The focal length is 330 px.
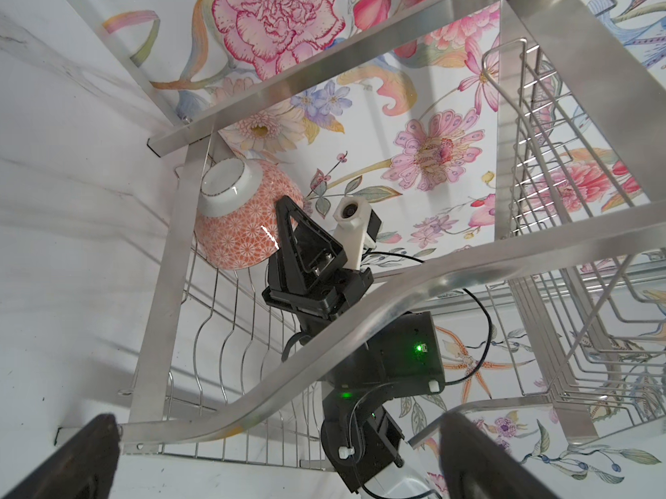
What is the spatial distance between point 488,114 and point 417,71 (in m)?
0.131

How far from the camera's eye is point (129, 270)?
27.2 cm

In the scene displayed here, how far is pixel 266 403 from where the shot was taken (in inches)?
6.35

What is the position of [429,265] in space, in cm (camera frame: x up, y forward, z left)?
(-0.7, 16.4, -4.3)

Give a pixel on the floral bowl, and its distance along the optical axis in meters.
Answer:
[236,228], 0.280 meters

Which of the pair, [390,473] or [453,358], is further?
[453,358]

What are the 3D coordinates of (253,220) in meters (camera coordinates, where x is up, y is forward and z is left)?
(0.023, 0.281, 0.070)

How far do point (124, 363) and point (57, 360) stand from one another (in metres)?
0.054

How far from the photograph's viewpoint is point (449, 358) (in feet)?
2.905

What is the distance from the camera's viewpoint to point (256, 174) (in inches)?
11.41

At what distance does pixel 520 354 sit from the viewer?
0.841 m

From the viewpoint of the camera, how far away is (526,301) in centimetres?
49.4

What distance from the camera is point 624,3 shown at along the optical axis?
0.399 m

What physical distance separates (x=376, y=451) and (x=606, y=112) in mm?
293

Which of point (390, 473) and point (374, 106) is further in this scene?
point (374, 106)

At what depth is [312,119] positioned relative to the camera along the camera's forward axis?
461 mm

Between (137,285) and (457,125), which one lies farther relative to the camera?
(457,125)

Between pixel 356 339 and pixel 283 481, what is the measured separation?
381 millimetres
